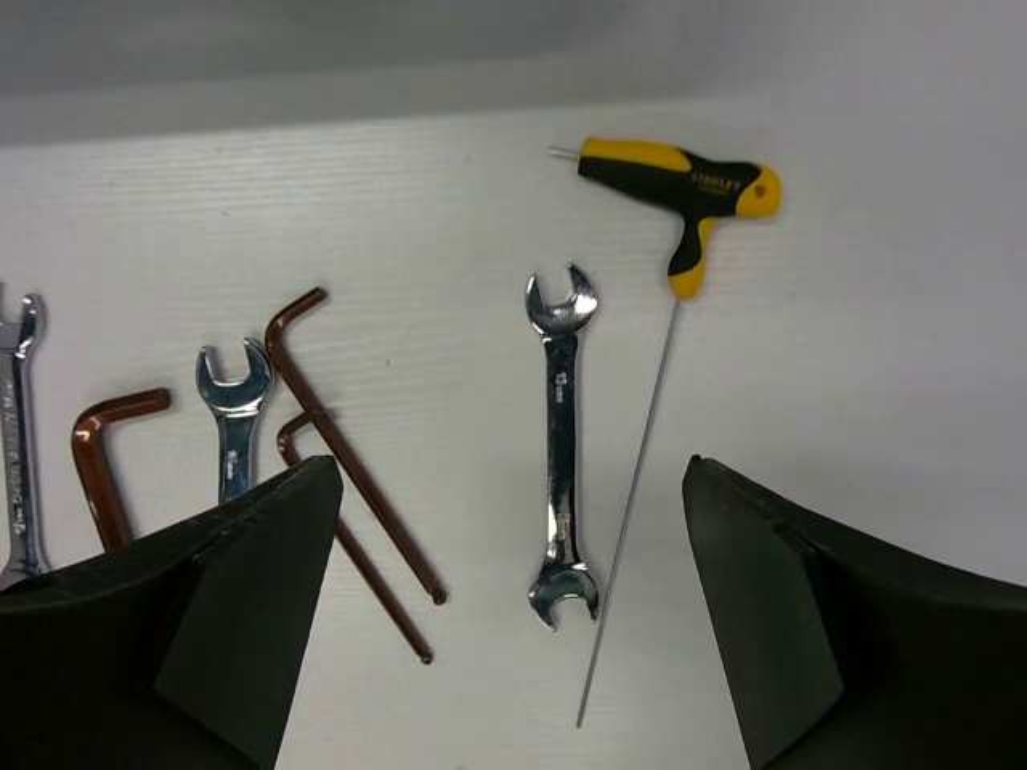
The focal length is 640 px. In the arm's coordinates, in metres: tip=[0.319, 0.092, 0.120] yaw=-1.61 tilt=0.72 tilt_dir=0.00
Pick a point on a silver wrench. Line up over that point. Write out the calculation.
Silver wrench: pixel (560, 466)
Where the gripper would land: (522, 393)
Error right in the image ≈ 0.016 m
Error up in the image ≈ -0.031 m
Image right, in the arm's axes = (cos(yaw), sin(yaw)) = (cos(-1.61), sin(-1.61)) = (-0.039, -0.999)
Image up, in the arm's axes = (-sin(yaw), cos(yaw)) = (0.999, -0.039)
Move = error right · image right + error up · image up = 0.016 · (-0.039, -0.999) + (-0.031) · (0.999, -0.039) = (-0.032, -0.015) m
Target = tip + move = (0.319, 0.092) + (-0.032, -0.015) = (0.287, 0.077) m
Distance to move = √((-0.032)² + (-0.015)²) = 0.035 m
Lined up already (within 0.02 m)? 0.035 ≥ 0.02, so no
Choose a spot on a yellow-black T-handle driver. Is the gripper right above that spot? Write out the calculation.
Yellow-black T-handle driver: pixel (682, 183)
Where the gripper would land: (522, 393)
Error right in the image ≈ 0.061 m
Error up in the image ≈ 0.081 m
Image right, in the arm's axes = (cos(yaw), sin(yaw)) = (cos(-1.61), sin(-1.61)) = (-0.039, -0.999)
Image up, in the arm's axes = (-sin(yaw), cos(yaw)) = (0.999, -0.039)
Move = error right · image right + error up · image up = 0.061 · (-0.039, -0.999) + 0.081 · (0.999, -0.039) = (0.079, -0.064) m
Target = tip + move = (0.319, 0.092) + (0.079, -0.064) = (0.398, 0.028) m
Distance to move = √(0.079² + (-0.064)²) = 0.102 m
Lined up (within 0.02 m)? 0.102 ≥ 0.02, so no
